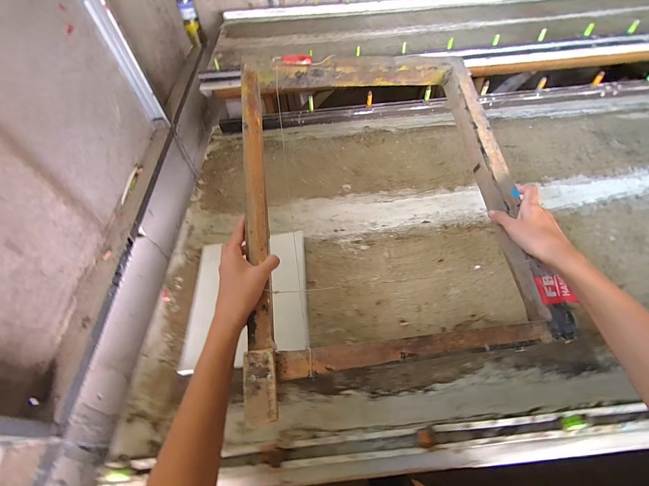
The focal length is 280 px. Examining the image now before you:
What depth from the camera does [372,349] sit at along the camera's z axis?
12.60 inches

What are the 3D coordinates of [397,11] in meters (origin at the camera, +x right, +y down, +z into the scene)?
(0.433, -1.383, 1.657)

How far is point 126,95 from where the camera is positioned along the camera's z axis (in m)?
1.126

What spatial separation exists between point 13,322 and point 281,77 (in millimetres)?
764

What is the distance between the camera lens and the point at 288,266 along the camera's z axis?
0.553 meters

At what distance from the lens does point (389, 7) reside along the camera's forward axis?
5.459 feet

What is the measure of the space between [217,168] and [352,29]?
4.048 ft

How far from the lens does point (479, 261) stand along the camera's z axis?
56.8cm

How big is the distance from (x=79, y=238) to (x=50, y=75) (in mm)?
467

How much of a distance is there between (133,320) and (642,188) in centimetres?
142.6

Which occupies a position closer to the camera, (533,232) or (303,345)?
(533,232)

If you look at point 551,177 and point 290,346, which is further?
point 551,177

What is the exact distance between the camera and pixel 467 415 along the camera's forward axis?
412mm

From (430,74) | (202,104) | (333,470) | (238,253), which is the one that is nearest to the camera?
(238,253)

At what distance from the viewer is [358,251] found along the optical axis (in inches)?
23.53

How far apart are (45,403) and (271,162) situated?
2.550 ft

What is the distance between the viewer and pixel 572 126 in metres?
0.845

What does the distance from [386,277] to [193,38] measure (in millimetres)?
2264

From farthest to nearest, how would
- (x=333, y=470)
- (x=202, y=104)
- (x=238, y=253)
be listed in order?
(x=202, y=104), (x=333, y=470), (x=238, y=253)

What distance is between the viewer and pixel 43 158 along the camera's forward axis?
2.400 feet

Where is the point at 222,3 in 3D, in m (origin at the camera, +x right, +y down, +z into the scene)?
(-0.699, -1.645, 1.904)

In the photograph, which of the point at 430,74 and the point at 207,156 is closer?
the point at 430,74

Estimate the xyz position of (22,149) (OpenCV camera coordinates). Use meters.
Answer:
(-0.740, -0.229, 0.680)
